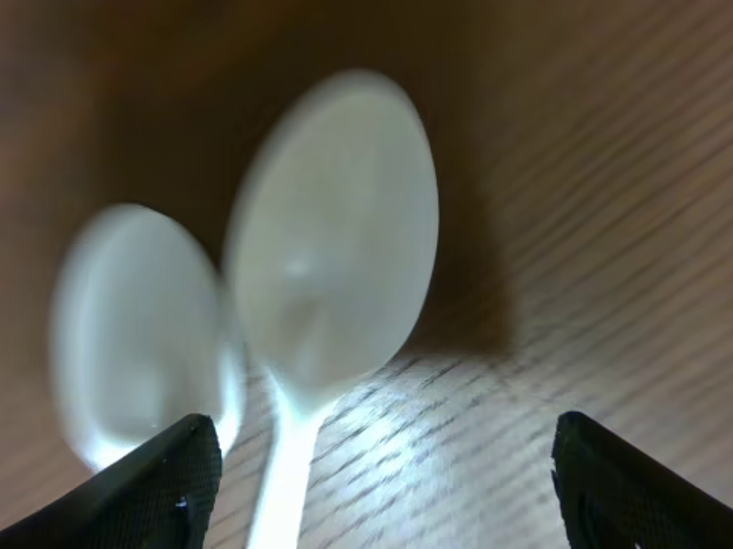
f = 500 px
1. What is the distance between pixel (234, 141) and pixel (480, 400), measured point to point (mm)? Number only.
82
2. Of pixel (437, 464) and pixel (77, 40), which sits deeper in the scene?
pixel (437, 464)
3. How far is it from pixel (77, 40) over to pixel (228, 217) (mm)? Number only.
47
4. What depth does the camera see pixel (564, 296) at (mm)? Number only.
114
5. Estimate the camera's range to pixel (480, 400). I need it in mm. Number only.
119
